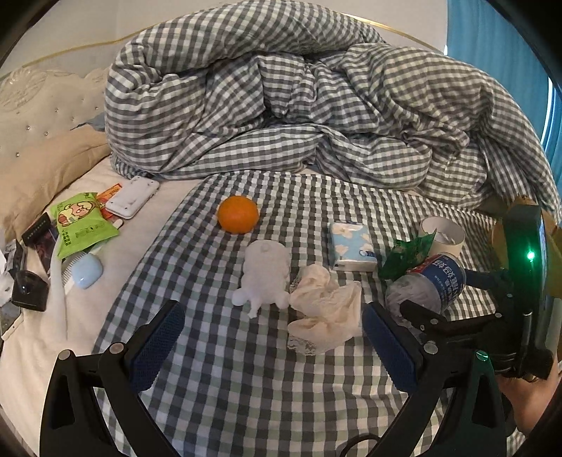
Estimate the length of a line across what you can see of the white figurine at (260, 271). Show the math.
Physical size ≈ 6.6 cm
Edges: (260, 307), (261, 240)
Apparent size = sqrt((261 - 260)^2 + (307 - 240)^2) = 67 px
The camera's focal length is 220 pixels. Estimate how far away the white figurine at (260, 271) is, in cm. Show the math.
Depth = focal length * physical size / apparent size = 220 * 6.6 / 67 = 21.7 cm
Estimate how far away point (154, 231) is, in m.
0.288
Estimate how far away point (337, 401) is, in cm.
14.3
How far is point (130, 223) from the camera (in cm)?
29.8
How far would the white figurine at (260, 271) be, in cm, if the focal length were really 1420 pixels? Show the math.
Depth = focal length * physical size / apparent size = 1420 * 6.6 / 67 = 139.9 cm
